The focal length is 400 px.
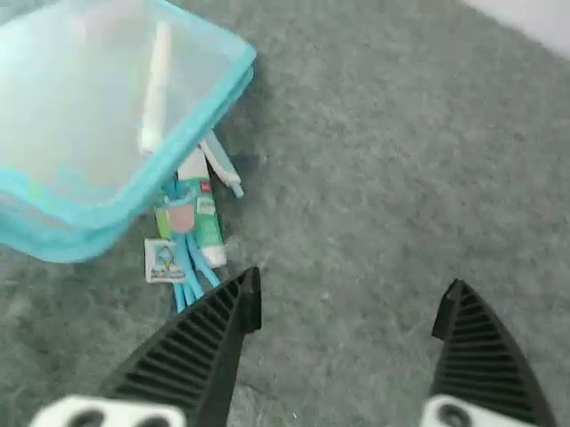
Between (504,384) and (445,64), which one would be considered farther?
(445,64)

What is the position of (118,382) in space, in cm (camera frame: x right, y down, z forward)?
(-3.5, 3.4, 8.2)

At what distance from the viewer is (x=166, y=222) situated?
0.26m

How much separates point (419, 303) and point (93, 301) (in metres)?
0.21

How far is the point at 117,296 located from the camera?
0.832ft

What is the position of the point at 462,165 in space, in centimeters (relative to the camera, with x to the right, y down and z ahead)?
(12.7, -3.6, 30.1)

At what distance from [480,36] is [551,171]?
0.13 meters

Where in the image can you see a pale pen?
(153, 84)

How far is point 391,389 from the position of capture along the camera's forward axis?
25.5 cm

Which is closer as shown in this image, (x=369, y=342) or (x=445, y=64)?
(x=369, y=342)

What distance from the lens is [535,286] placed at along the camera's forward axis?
0.28 m

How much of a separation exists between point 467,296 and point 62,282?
240mm

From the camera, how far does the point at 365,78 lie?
313 mm

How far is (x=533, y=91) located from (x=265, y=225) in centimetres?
24.9

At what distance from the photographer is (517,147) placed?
1.023ft

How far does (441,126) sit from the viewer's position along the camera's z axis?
0.31 meters

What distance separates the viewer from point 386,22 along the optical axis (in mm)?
332

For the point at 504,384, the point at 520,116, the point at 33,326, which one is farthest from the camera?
the point at 520,116
